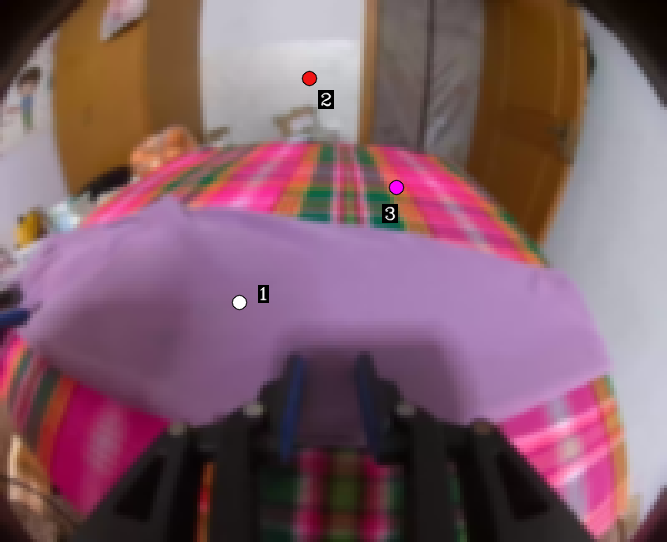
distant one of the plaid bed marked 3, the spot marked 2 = The spot marked 2
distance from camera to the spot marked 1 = 16 centimeters
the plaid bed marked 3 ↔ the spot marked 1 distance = 29 centimeters
